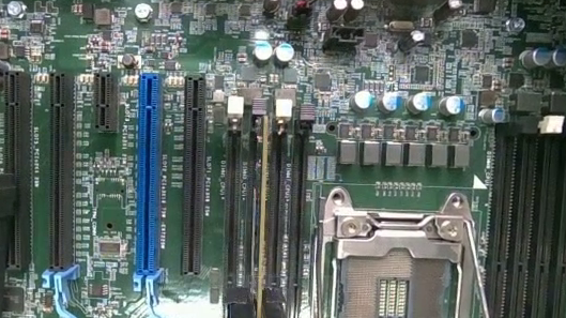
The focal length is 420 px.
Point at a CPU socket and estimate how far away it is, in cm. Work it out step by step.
Pixel: (397, 287)
Endpoints: (332, 274), (476, 280)
Size in the image = √((476 - 332)² + (280 - 274)²) = 144 px
Real size ≈ 7.0 cm
Depth = focal length × real size / size in the image = 420 × 7.0 / 144 = 20.4 cm
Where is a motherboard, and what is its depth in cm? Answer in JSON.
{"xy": [397, 30], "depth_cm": 19.2}
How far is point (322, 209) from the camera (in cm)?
19.8
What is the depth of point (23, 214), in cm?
19.6
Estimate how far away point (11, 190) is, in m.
0.184
